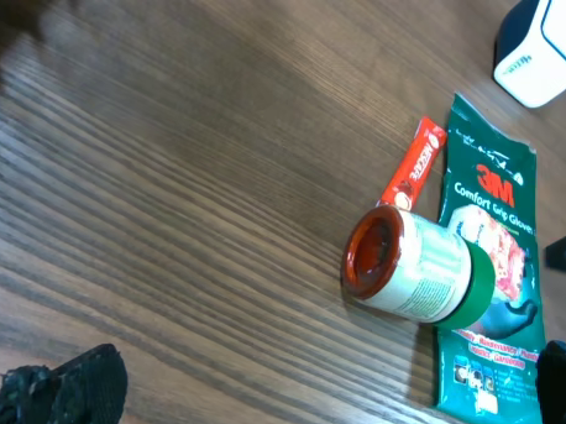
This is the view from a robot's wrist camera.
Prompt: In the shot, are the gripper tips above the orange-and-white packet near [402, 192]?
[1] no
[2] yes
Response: 1

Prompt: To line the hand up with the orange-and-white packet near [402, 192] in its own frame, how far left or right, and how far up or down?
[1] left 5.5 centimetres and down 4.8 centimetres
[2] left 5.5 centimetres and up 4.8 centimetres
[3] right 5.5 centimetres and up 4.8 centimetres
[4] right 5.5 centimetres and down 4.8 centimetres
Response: 4

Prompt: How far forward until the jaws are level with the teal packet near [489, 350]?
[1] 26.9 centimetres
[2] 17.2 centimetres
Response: 2

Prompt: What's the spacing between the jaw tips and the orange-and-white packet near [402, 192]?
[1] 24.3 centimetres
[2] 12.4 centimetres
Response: 1

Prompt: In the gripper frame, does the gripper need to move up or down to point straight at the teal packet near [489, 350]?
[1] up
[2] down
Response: 2

